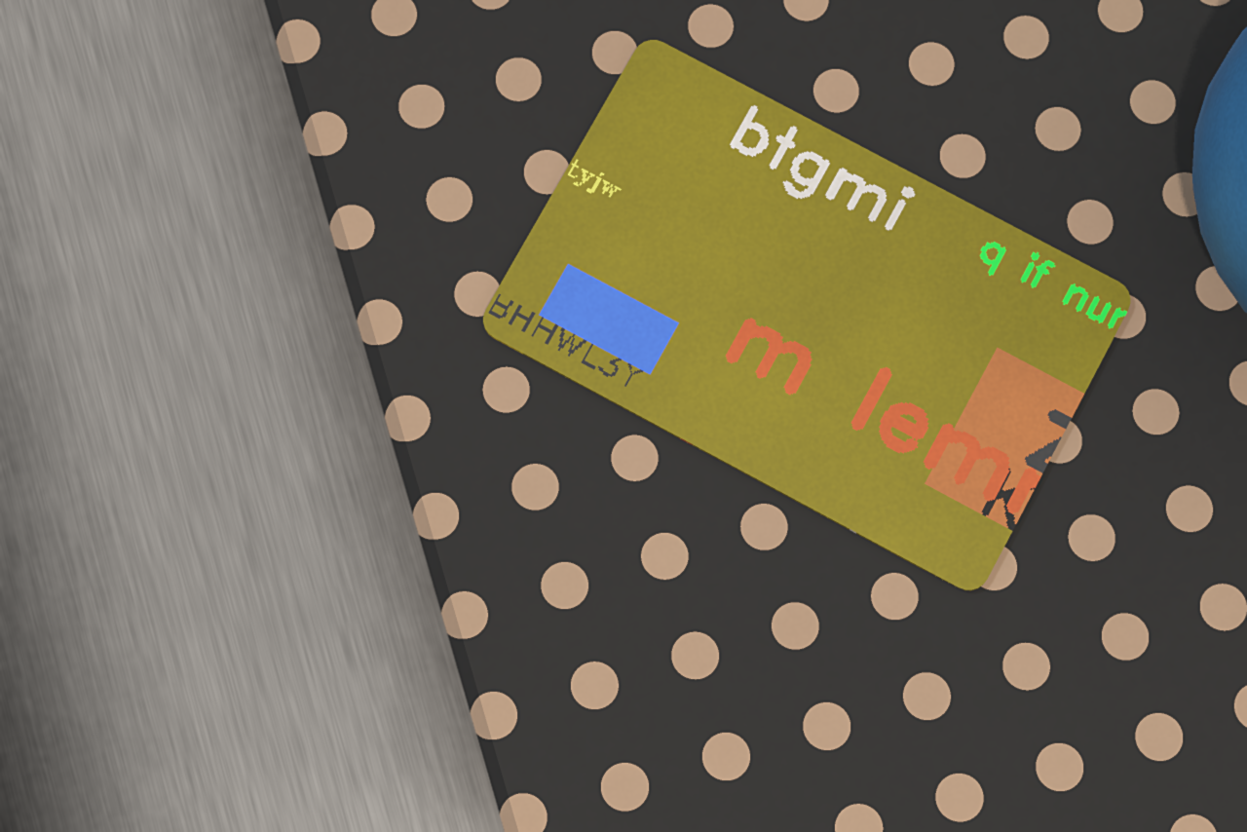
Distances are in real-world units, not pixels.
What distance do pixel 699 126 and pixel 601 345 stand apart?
3.8 centimetres

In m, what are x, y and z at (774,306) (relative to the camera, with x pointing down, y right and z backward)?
(-0.017, 0.023, -0.432)

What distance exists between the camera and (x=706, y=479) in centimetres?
42.7

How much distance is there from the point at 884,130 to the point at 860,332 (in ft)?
0.108

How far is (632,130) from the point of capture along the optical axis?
17.23 inches

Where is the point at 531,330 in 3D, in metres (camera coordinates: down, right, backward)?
(-0.013, -0.014, -0.431)

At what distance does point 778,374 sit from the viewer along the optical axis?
430 mm

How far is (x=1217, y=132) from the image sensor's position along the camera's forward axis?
0.400m

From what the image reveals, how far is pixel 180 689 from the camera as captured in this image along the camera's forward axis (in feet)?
3.915

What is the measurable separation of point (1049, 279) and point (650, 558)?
7.5 centimetres

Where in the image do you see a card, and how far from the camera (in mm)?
[809, 314], 432 mm

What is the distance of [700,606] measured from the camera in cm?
42.3

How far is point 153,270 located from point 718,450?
2.743 feet

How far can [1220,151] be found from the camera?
398 millimetres

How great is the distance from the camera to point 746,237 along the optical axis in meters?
0.434
